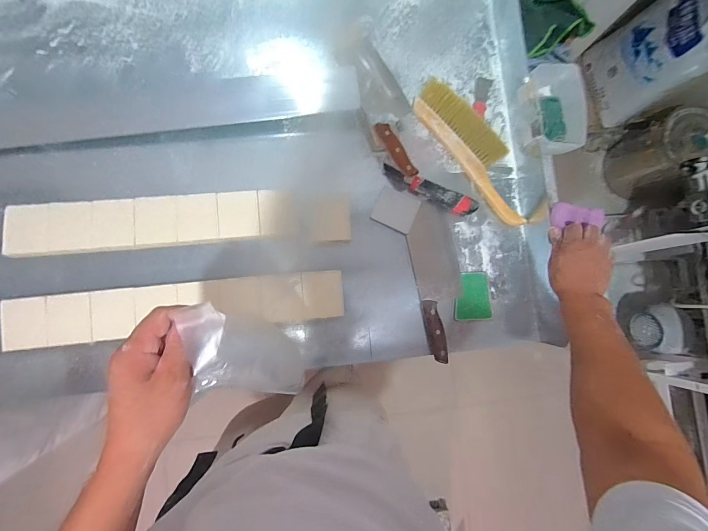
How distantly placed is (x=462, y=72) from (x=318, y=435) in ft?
2.539

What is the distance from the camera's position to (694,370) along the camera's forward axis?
131.1cm

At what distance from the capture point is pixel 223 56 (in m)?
0.716

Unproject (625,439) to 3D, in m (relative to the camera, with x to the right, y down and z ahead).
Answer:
(0.261, 0.167, 0.325)

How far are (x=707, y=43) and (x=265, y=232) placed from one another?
166.3cm

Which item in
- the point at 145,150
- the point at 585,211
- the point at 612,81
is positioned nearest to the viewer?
the point at 585,211

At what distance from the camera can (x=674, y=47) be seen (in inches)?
50.73

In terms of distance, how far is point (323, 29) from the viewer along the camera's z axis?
736 millimetres

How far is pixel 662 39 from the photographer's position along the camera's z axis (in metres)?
1.324

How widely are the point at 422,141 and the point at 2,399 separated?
39.72 inches

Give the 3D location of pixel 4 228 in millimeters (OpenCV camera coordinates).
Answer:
(-648, -68, 629)

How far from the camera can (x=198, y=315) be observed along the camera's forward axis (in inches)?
13.40

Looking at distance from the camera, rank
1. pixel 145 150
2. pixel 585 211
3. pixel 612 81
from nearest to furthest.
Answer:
1. pixel 585 211
2. pixel 145 150
3. pixel 612 81

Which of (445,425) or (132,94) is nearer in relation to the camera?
(132,94)

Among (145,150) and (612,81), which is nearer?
(145,150)

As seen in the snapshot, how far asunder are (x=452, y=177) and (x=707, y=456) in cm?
187.7

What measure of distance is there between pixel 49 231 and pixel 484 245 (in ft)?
2.780

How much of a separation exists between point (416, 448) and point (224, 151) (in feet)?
5.097

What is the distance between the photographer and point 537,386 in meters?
1.387

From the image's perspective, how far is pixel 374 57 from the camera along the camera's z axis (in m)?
0.700

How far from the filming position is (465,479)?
1513 mm

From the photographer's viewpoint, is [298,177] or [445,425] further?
[445,425]

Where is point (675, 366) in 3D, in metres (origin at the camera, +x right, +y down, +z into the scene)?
(1.181, 0.370, 1.246)
